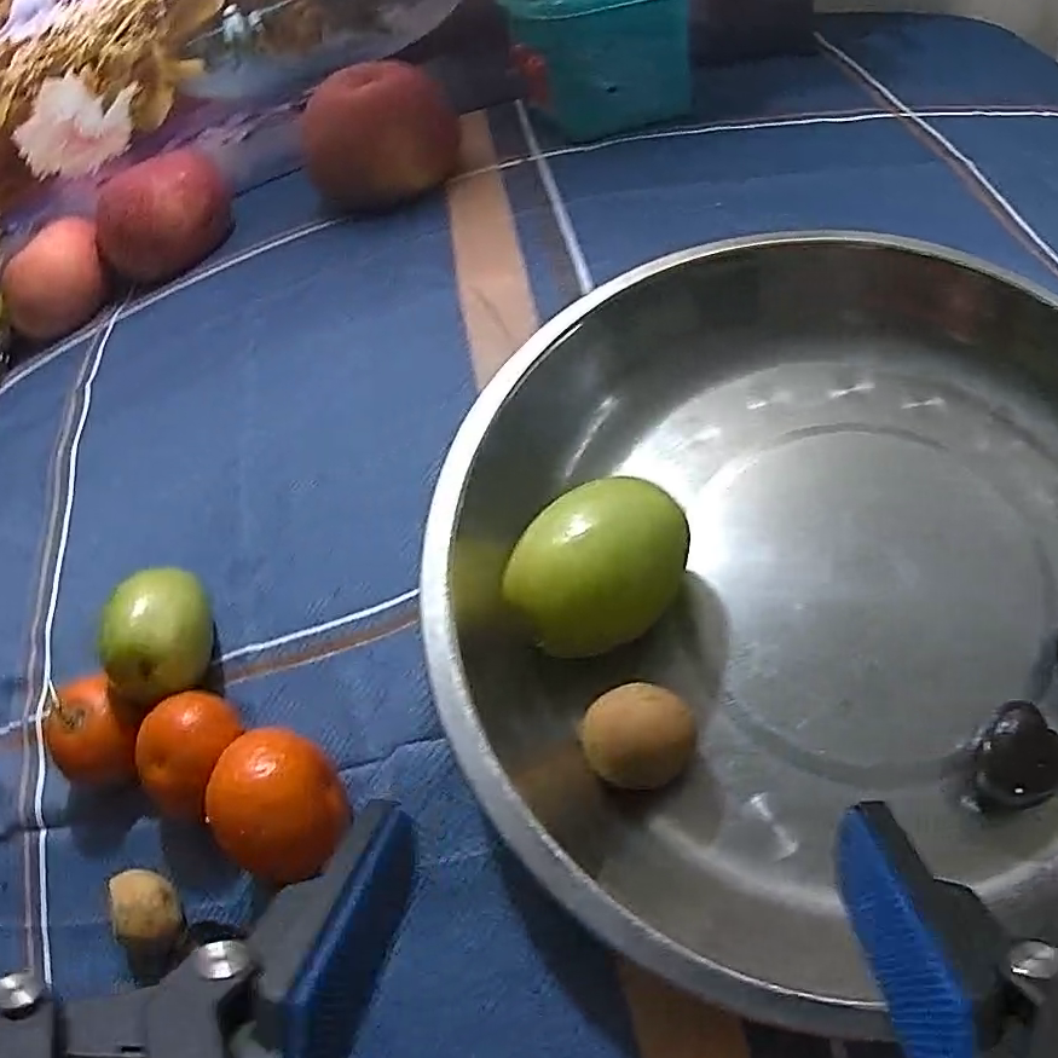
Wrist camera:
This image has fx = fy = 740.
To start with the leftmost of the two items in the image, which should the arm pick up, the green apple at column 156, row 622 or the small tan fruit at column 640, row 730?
the green apple
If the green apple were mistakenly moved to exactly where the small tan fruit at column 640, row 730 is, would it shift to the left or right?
right
